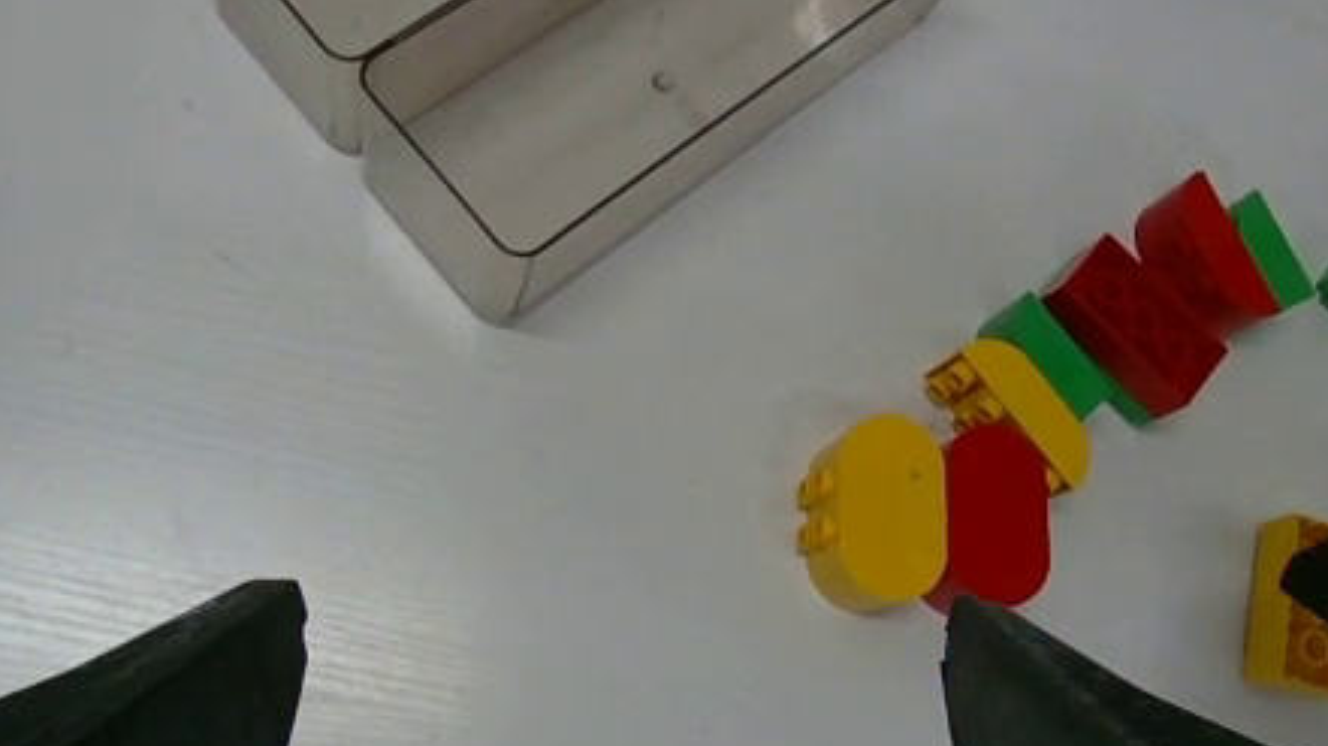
Suppose the camera faces due south. Is the red lego at column 1157, row 351 on the west or east side of the yellow lego at column 876, row 487?
1. east
2. west
2.

If the red lego at column 1157, row 351 drifted to the left in the image, would it gain clearance from the yellow lego at column 876, row 487?
1. no
2. yes
1.

